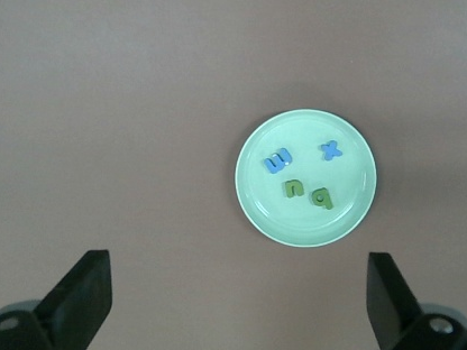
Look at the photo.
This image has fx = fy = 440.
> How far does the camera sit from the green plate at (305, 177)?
25.1 inches
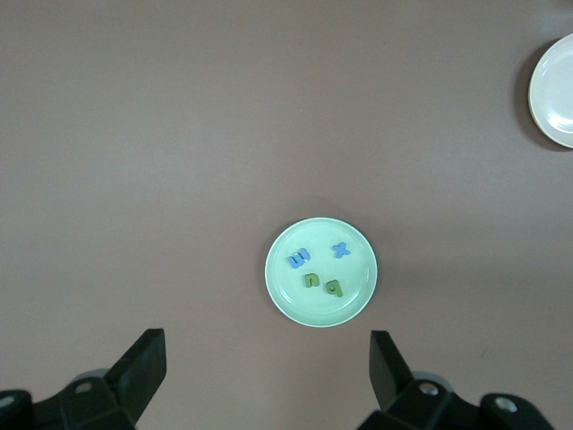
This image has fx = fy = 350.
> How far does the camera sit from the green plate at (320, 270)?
25.2 inches
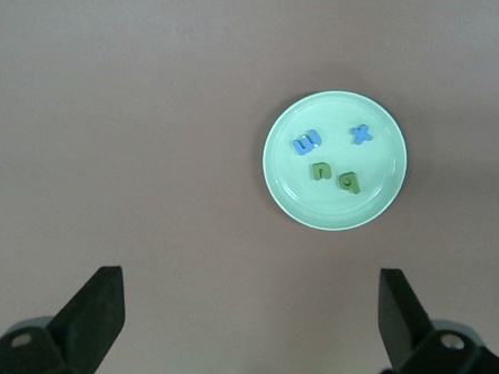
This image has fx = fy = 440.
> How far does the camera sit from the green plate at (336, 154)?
24.8 inches
